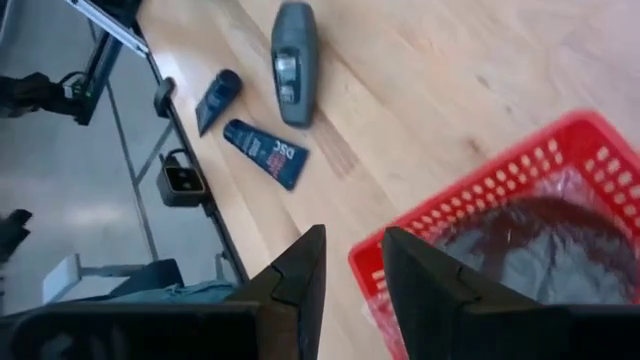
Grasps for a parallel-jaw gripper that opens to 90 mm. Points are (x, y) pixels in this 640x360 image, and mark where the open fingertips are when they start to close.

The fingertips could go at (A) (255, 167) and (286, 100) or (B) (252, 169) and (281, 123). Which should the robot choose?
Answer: B

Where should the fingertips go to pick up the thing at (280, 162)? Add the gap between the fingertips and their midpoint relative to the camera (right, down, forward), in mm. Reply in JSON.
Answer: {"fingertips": [[256, 171], [281, 125]], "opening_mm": 58, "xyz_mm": [-57, -36, 345]}

